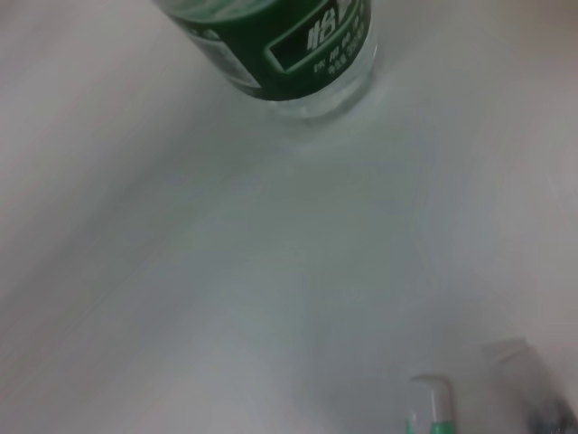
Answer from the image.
* **the point at x=61, y=198 or the point at x=404, y=216 farther away:** The point at x=61, y=198
* **the point at x=494, y=416 depth:** 0.180 meters
* **camera depth of the point at x=424, y=133:** 0.203 meters
* **depth of the point at x=498, y=96:** 0.198 meters
* **the point at x=298, y=146 depth (from camera):** 0.216 meters
* **the point at x=106, y=314 range from camera:** 0.227 meters
